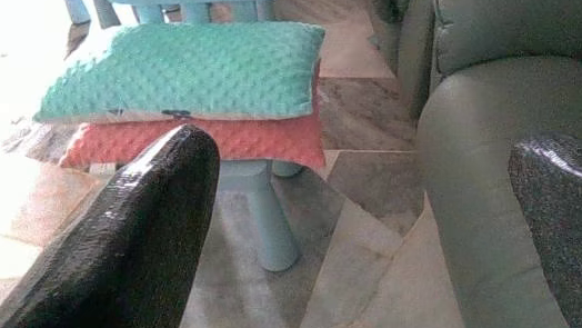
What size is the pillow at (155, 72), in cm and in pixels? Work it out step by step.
Actual size ≈ 43.2 cm
Opposite edges: (60, 75), (314, 68)
Size in the image = sqrt((314 - 60)^2 + (75 - 68)^2) = 254 px
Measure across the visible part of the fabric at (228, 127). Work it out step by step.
Actual size ≈ 43.7 cm
Opposite edges: (72, 140), (318, 120)
Size in the image = sqrt((318 - 72)^2 + (140 - 120)^2) = 247 px
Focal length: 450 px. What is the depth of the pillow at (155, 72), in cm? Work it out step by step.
Distance from the camera = focal length * actual size / size in the image = 450 * 43.2 / 254 = 76.5 cm
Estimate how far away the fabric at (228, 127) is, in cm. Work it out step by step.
Distance from the camera = focal length * actual size / size in the image = 450 * 43.7 / 247 = 79.6 cm
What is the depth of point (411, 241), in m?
1.020
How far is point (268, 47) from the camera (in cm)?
76.4
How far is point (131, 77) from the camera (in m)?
0.746
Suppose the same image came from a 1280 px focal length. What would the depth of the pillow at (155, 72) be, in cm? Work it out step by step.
Distance from the camera = focal length * actual size / size in the image = 1280 * 43.2 / 254 = 217.7 cm
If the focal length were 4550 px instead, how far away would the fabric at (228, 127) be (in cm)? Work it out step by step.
Distance from the camera = focal length * actual size / size in the image = 4550 * 43.7 / 247 = 805.0 cm
